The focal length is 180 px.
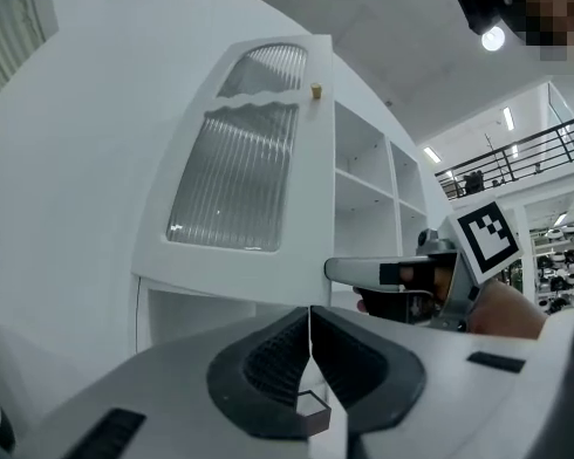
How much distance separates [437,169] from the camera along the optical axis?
417.4 cm

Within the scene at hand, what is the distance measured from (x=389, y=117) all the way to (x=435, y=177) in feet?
2.787

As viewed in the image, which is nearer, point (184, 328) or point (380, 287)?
point (380, 287)

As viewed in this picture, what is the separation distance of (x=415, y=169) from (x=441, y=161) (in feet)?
18.109

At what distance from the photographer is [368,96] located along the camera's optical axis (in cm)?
114.0

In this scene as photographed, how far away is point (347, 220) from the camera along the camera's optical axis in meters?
0.744

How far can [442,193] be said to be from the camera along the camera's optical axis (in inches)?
58.49

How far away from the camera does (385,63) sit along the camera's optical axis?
2.529 m

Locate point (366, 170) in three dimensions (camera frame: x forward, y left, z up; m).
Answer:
(0.710, -0.350, 0.263)

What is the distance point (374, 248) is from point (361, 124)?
0.504 metres

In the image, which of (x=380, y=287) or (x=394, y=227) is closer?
(x=380, y=287)

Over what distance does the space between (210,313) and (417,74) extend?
5.258m

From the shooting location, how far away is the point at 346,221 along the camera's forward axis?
2.433 feet

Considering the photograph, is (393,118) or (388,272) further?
(393,118)

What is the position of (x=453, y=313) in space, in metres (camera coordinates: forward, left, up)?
(0.105, -0.138, -0.075)

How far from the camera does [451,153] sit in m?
3.608

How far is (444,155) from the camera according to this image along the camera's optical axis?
378.2 centimetres
